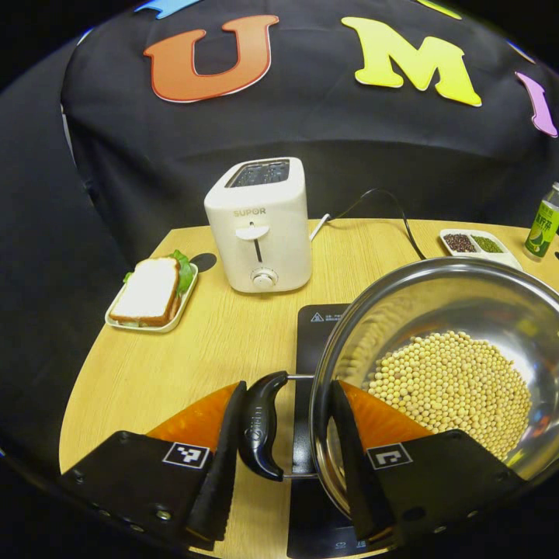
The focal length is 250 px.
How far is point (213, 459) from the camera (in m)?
0.07
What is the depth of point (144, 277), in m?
0.31
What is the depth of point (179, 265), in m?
0.34
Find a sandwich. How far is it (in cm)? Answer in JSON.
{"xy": [158, 280], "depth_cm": 30.6}
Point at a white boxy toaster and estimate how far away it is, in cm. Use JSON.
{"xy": [255, 200], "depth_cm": 24.0}
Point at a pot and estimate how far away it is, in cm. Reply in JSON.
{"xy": [458, 293], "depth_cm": 19.4}
